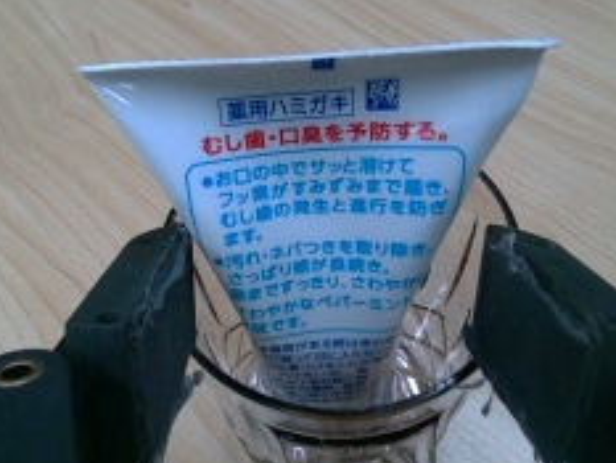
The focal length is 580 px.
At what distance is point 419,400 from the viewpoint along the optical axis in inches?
3.39

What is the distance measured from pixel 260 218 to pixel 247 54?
10.67 inches

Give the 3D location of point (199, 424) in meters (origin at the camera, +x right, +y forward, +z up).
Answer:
(-0.039, 0.201, -0.069)

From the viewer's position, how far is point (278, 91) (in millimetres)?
67

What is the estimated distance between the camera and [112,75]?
0.065m

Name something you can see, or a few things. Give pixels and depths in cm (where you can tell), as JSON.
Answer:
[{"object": "white toothpaste tube", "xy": [321, 197], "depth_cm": 7.4}, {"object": "clear glass mug", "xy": [352, 461]}]

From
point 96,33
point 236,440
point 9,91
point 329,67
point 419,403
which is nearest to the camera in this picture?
point 329,67

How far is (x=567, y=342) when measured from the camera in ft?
0.252

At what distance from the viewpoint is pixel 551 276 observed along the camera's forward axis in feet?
0.279

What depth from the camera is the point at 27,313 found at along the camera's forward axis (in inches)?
9.12

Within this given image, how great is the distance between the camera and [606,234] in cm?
24.2

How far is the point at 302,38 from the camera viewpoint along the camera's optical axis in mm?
332

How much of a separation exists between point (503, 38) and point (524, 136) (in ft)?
0.261

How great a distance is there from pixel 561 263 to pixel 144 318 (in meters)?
0.063

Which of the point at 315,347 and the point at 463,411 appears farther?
the point at 463,411

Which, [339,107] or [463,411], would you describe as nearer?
[339,107]

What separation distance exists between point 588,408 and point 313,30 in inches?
11.75

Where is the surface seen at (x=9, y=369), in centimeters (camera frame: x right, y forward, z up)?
(-3.7, 6.8, -1.7)
